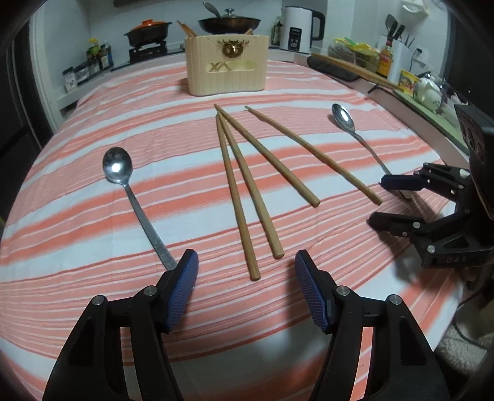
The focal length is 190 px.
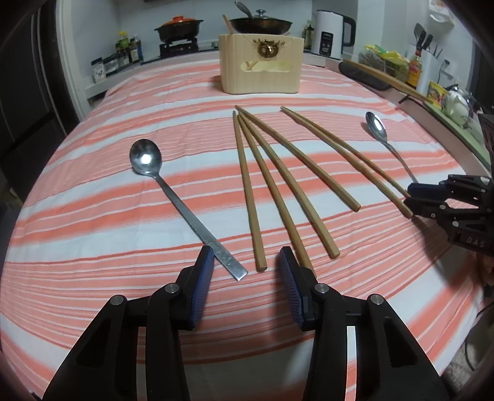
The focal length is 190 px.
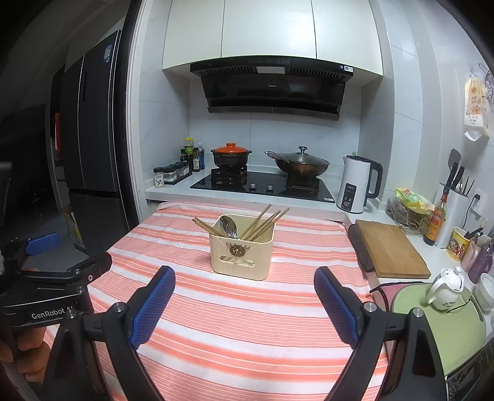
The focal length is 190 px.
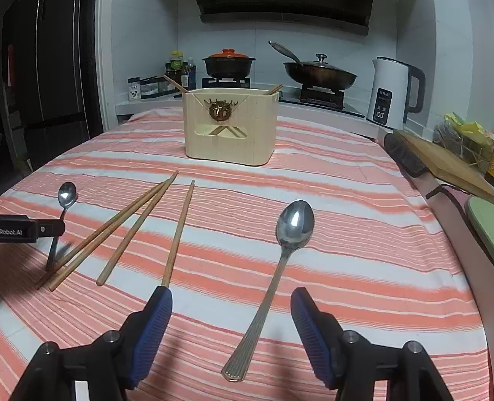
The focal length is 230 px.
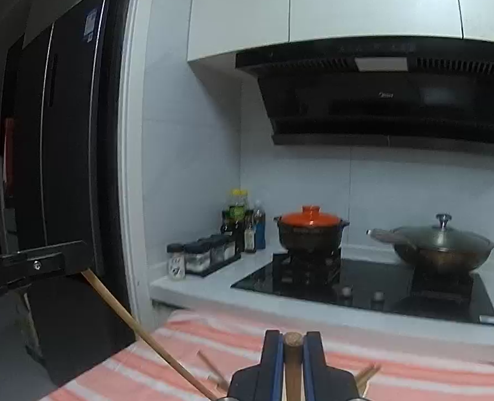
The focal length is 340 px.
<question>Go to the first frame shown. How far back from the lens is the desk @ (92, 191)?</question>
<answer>Approximately 16.2 cm</answer>
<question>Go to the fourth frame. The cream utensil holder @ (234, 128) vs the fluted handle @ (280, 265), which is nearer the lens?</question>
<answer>The fluted handle</answer>
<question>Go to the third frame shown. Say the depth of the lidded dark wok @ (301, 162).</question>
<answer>Approximately 88.2 cm</answer>
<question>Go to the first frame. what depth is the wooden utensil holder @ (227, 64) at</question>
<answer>Approximately 28.5 cm</answer>
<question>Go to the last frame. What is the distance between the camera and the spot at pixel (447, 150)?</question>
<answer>Approximately 106.1 cm</answer>
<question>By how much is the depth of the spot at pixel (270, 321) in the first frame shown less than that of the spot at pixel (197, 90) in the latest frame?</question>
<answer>108.9 cm</answer>
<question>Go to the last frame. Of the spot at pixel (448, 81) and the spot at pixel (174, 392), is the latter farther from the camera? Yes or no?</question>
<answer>No</answer>
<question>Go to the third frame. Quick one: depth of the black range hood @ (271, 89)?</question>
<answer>Approximately 96.2 cm</answer>
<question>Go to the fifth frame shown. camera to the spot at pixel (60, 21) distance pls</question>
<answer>Approximately 115.2 cm</answer>
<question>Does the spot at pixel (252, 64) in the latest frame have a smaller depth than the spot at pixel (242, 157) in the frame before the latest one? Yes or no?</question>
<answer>No</answer>
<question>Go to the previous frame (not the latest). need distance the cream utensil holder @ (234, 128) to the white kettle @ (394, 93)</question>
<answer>Approximately 58.0 cm</answer>
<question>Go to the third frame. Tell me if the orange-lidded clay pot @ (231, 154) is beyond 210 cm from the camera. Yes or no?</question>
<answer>No</answer>
